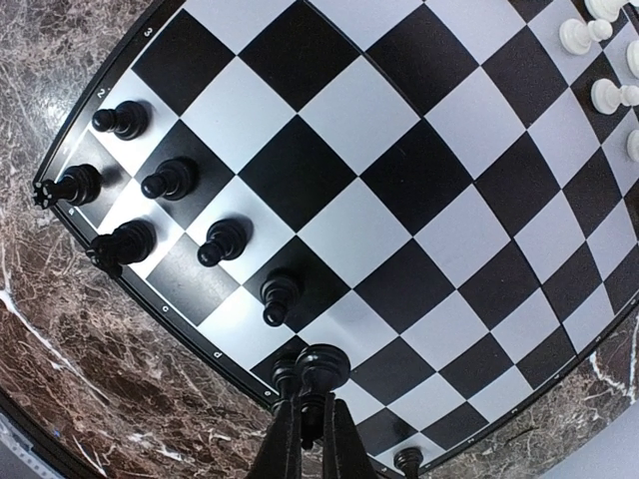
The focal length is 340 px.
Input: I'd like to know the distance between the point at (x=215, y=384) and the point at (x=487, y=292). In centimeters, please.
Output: 14.9 centimeters.
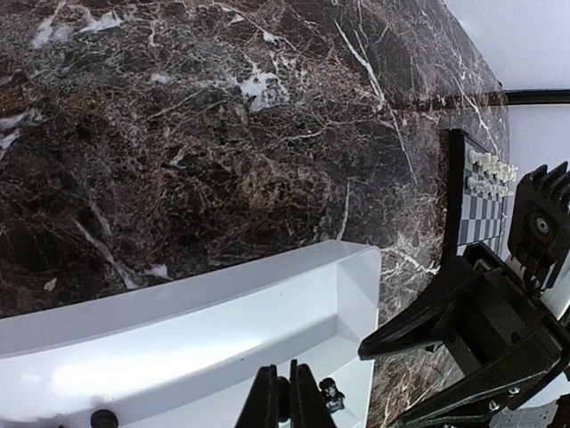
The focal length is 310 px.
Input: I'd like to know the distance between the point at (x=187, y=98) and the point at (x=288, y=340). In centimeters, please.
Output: 15.9 centimeters.
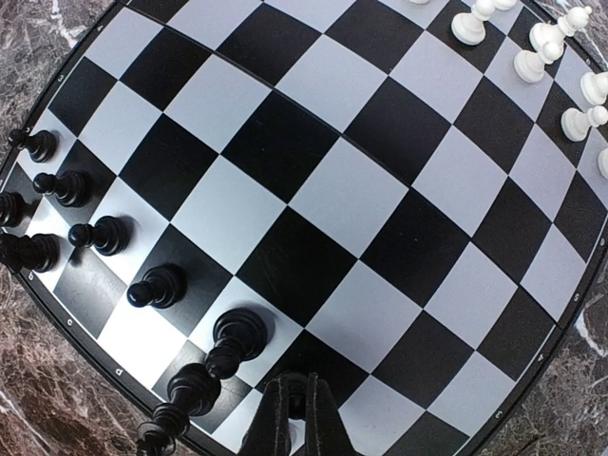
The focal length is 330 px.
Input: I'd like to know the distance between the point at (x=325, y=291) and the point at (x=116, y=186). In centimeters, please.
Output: 9.2 centimeters.
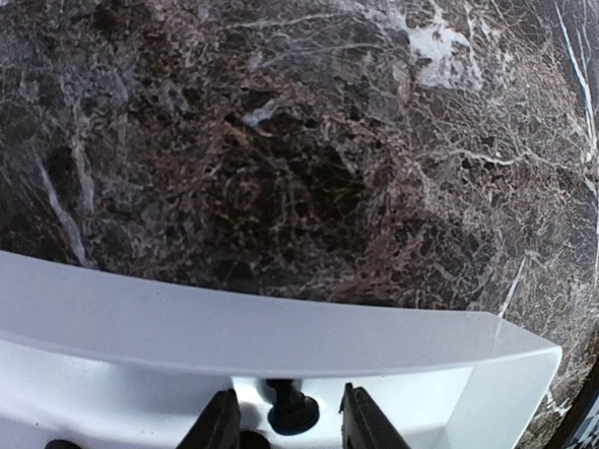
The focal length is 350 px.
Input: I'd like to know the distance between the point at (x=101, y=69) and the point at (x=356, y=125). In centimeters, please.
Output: 6.8 centimeters.
